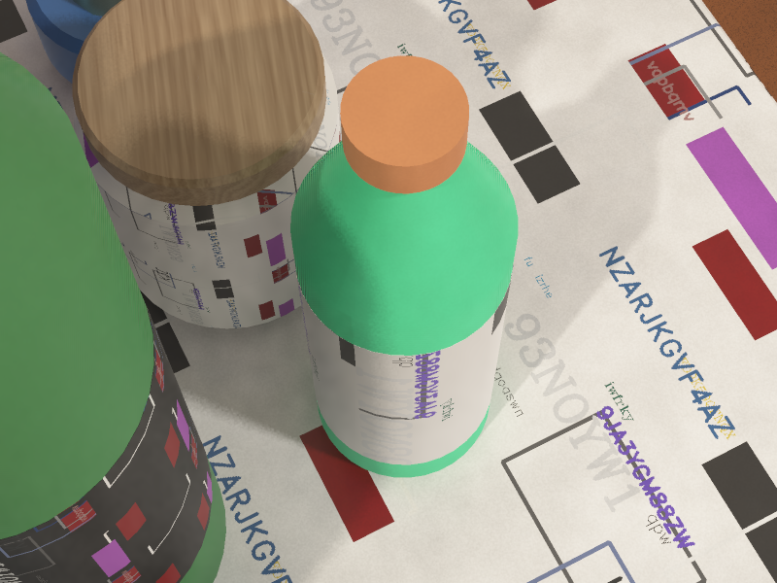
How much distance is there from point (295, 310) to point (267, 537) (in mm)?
84

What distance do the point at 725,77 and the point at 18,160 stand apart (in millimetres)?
364

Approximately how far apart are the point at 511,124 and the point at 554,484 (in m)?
0.14

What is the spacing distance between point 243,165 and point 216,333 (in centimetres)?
10.9

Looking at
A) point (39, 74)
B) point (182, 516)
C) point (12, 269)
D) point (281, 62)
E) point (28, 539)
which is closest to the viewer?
point (12, 269)

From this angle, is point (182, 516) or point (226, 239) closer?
point (182, 516)

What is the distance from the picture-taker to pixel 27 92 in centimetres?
27.1

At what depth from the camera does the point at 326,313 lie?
381mm

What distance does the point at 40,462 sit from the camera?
0.30 metres

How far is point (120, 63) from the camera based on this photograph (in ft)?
1.42

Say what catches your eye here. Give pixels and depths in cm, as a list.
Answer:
- bottle (404, 271): 35.6 cm

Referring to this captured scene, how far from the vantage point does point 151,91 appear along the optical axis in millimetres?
430

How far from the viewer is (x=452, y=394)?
424 mm

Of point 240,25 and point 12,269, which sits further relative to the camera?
point 240,25

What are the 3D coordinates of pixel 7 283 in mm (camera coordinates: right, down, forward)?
(-68, -1, 252)

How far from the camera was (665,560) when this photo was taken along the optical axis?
47.7 centimetres

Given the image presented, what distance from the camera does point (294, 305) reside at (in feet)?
1.66

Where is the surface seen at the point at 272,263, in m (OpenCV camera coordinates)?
(-0.038, -0.009, 0.468)
